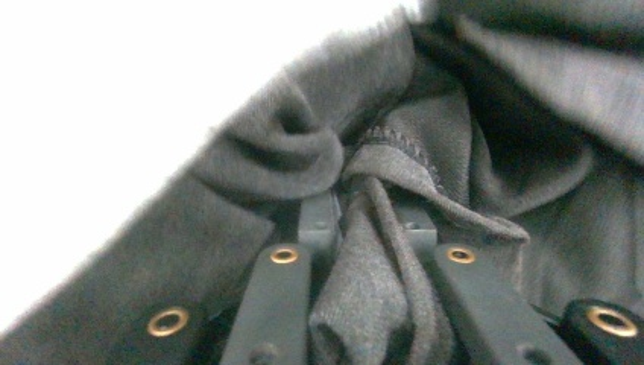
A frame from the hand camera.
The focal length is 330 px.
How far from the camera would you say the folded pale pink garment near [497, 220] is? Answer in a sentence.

I'd need a view that shows the folded pale pink garment, and this one doesn't.

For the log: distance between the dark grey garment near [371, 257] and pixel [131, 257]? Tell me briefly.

Roughly 2.3 inches in a straight line.

